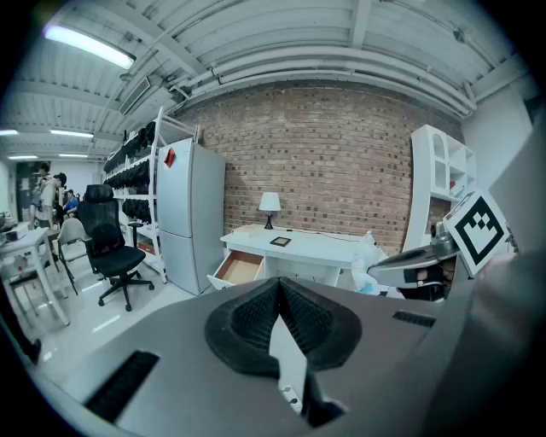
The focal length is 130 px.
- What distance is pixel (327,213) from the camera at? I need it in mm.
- 1296 mm
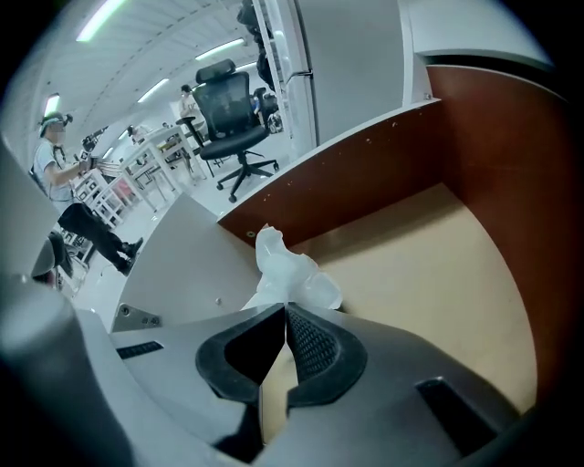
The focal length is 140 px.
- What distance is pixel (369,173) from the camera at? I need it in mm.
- 114 mm
